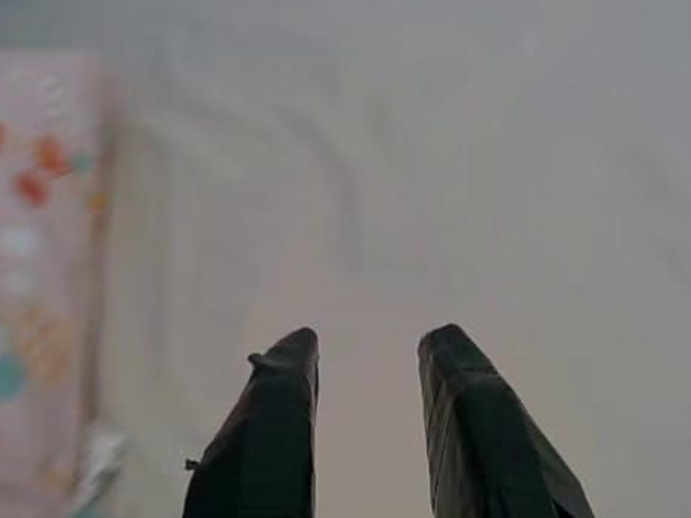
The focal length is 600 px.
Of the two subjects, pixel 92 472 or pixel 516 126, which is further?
pixel 516 126

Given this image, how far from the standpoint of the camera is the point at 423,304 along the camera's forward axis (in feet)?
1.36

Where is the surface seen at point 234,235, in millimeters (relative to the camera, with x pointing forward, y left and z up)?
(483, 91, 19)

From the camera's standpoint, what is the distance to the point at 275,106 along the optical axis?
0.57m

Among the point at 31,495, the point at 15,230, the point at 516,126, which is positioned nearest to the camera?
the point at 31,495

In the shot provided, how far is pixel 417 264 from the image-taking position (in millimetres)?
437

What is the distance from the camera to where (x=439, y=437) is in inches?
3.37

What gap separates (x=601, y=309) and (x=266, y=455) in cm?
36.8

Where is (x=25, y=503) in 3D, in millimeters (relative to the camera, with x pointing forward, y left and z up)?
(288, 161, -124)

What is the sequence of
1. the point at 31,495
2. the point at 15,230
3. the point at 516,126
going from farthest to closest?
1. the point at 516,126
2. the point at 15,230
3. the point at 31,495

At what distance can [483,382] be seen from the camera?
0.08 m

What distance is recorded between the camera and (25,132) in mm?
424

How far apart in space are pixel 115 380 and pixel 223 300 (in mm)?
96

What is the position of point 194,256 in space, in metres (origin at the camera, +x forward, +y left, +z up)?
(0.476, 0.122, 0.002)

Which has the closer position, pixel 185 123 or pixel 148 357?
pixel 148 357

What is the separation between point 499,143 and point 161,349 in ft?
1.02

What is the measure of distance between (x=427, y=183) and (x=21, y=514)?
0.35 m

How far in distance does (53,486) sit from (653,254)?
1.298 ft

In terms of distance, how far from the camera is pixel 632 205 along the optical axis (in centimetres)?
43.8

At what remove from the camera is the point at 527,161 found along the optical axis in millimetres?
480

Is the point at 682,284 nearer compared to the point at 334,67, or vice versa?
the point at 682,284

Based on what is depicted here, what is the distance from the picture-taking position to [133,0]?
80.4 cm

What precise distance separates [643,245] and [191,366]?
0.32 m
